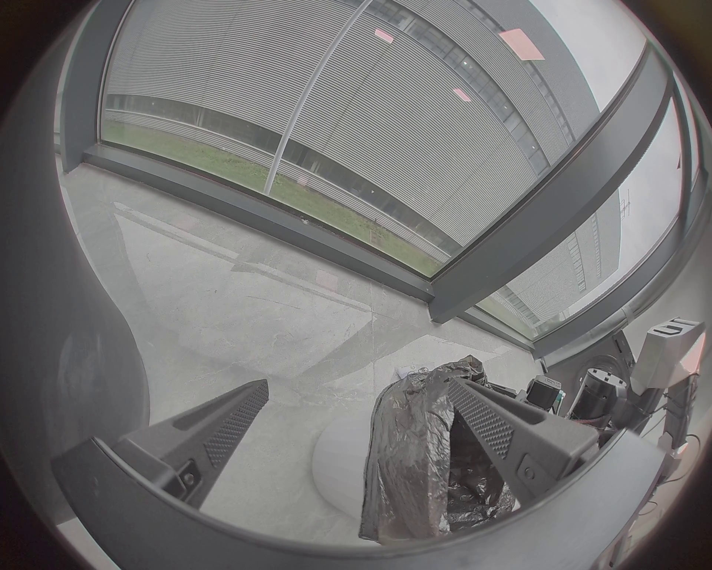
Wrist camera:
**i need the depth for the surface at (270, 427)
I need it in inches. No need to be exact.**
10 in.

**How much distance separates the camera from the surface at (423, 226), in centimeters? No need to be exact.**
56 cm.

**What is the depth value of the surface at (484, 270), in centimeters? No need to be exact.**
54 cm.

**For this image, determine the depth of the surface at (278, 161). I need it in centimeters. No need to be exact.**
42 cm.

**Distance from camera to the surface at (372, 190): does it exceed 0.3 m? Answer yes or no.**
Yes.

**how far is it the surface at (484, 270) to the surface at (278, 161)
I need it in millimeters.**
670 mm.

